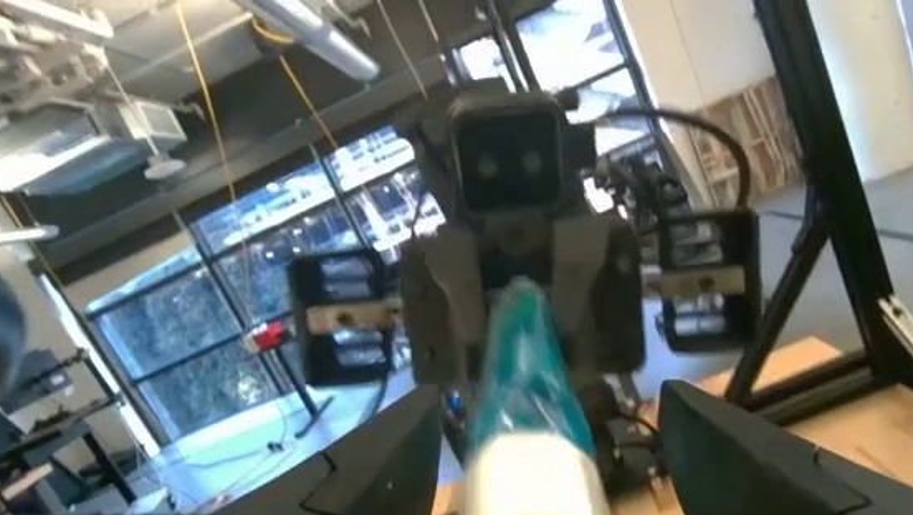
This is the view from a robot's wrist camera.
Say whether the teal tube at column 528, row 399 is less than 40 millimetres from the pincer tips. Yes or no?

Yes.

